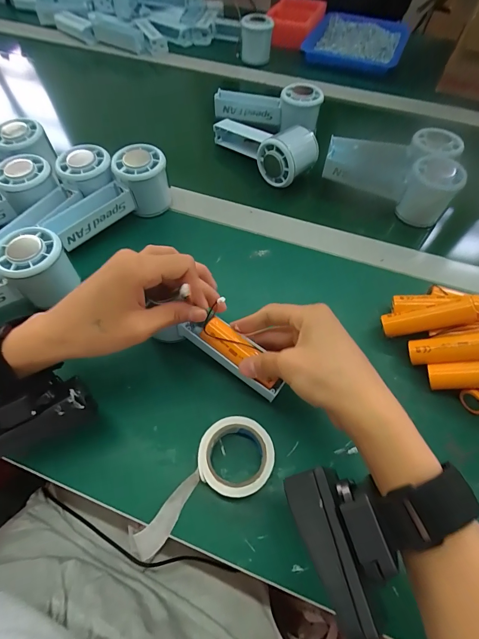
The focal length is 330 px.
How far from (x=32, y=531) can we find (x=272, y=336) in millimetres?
334

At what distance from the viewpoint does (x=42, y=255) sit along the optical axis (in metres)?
0.288

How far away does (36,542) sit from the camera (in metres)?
0.340

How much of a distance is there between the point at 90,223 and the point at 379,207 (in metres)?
0.344

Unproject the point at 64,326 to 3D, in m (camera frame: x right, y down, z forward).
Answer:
(-0.113, 0.005, 0.213)

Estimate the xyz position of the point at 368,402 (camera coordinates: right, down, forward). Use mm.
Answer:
(70, 45, 179)

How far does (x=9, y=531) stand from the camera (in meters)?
0.357

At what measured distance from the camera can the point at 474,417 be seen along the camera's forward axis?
0.275m

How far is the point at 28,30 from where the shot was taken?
69.3 cm

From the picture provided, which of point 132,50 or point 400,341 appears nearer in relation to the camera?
point 400,341

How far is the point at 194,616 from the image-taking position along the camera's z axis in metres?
0.337

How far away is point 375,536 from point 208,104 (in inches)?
31.21

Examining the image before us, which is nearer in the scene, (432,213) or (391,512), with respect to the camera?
(391,512)

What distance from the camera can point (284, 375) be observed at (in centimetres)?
21.6

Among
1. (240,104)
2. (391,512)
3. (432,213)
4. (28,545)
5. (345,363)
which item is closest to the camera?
(391,512)

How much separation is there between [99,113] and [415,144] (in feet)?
2.803

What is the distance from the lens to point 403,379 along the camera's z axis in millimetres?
290

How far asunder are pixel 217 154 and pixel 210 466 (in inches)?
17.92

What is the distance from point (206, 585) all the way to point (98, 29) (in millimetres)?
889

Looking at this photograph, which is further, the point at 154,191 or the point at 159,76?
the point at 159,76

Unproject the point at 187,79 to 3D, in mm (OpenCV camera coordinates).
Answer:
(-104, -477, 657)

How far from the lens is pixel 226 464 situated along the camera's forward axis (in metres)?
0.259

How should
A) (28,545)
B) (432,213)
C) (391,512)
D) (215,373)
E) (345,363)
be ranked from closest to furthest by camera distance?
1. (391,512)
2. (345,363)
3. (215,373)
4. (28,545)
5. (432,213)
